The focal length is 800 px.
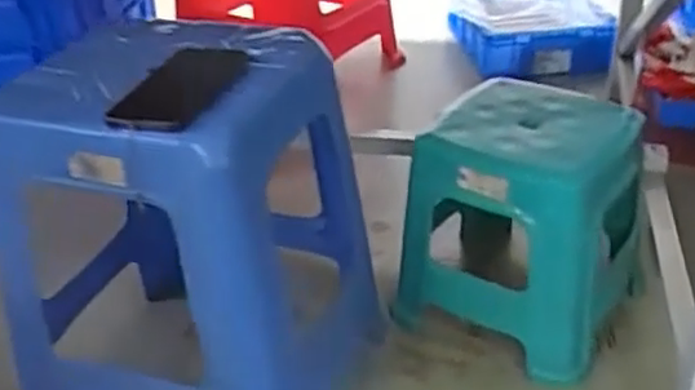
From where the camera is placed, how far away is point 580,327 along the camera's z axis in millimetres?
957

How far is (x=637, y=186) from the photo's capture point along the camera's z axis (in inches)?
38.01

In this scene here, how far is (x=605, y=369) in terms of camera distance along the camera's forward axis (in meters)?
0.994

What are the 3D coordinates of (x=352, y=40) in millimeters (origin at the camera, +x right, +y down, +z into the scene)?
(9, -296, 1549)

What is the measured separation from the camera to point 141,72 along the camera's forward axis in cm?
84.2

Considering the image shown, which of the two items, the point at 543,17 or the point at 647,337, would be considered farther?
the point at 543,17

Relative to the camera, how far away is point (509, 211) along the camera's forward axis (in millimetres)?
920

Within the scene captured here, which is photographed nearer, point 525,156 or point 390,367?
point 525,156

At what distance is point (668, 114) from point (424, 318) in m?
0.473

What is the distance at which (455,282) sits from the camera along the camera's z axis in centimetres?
101.4

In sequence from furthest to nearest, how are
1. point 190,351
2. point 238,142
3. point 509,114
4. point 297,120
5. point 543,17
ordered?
1. point 543,17
2. point 190,351
3. point 509,114
4. point 297,120
5. point 238,142

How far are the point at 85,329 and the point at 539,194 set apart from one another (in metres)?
0.704

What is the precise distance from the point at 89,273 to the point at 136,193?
0.394 metres

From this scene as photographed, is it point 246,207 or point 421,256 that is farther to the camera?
point 421,256

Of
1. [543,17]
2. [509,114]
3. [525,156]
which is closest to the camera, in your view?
[525,156]

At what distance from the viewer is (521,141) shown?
0.935 m

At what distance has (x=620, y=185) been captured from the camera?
936mm

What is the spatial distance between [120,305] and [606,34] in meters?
1.043

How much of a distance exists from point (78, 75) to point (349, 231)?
33.9 cm

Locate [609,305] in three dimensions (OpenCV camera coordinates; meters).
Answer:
(0.339, 0.143, 1.032)

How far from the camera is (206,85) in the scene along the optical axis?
782 mm

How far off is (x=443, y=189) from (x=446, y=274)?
0.410 feet

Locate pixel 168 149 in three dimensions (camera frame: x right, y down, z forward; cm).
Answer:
(-15.2, -3.9, 68.7)
